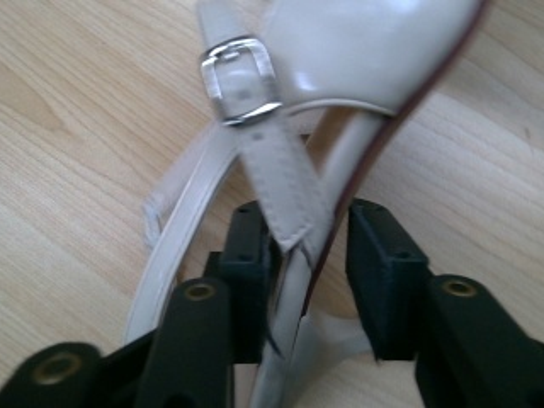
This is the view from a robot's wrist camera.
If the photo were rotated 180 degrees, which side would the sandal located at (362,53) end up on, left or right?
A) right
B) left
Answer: B) left
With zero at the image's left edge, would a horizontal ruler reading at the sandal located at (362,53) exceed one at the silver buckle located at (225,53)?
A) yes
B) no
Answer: A) yes
